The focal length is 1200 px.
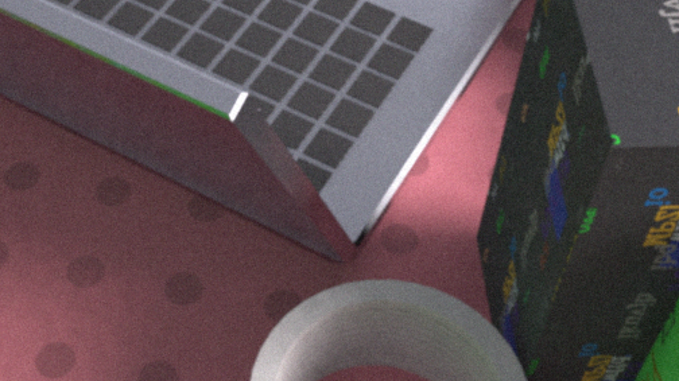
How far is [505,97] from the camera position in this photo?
54.1cm

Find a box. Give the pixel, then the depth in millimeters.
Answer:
(609, 167), 324 millimeters

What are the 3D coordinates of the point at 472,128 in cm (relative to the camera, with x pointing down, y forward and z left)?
(-2.7, 52.9, -5.8)

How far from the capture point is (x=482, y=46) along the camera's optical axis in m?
0.54

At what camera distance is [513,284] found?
0.43m

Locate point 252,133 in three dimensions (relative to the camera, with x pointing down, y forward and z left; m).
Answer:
(-0.015, 0.308, 0.022)

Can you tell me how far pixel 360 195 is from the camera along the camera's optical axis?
49.0 centimetres

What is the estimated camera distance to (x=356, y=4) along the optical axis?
55.4 centimetres

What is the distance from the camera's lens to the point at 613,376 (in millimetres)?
425

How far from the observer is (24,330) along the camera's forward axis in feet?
1.51

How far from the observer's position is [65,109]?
17.78 inches
